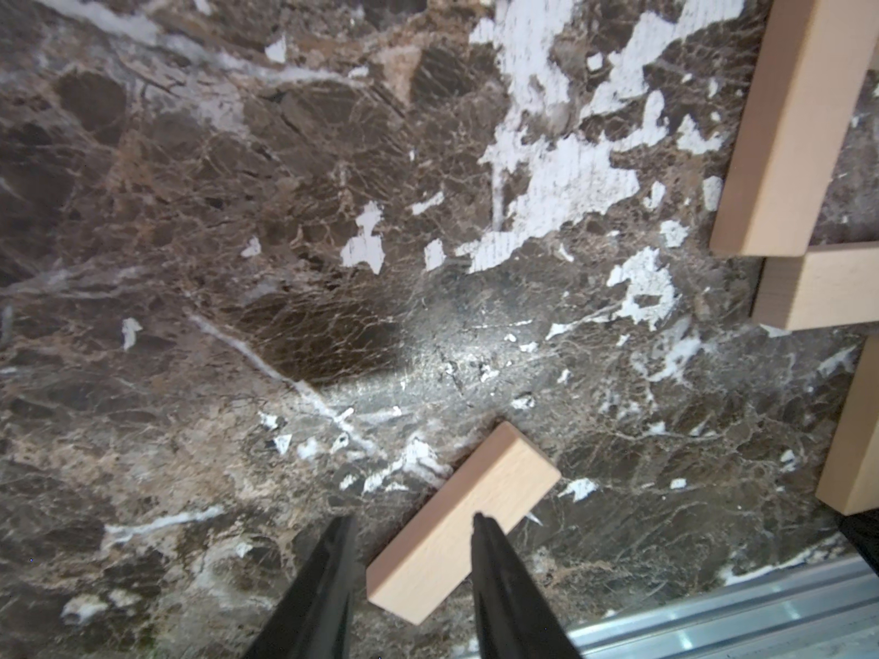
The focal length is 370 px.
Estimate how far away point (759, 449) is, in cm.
18.6
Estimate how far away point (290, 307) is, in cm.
12.6
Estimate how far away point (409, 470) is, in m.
0.154
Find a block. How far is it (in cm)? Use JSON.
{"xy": [508, 474], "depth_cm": 14.5}
